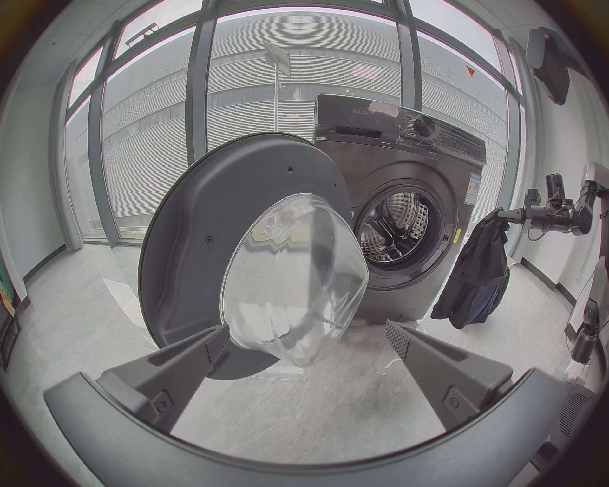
The distance from the surface at x=313, y=196 to the surface at x=274, y=243 is 10.5 centimetres.
Looking at the surface at x=187, y=264 and the surface at x=209, y=288, what sits nearer the lens is the surface at x=187, y=264.
The 3D distance between the surface at x=285, y=253 and the surface at x=366, y=384 comes to 60.4 centimetres.
Taking depth into account, the surface at x=229, y=219 and the surface at x=187, y=264 are 5.9 centimetres apart.
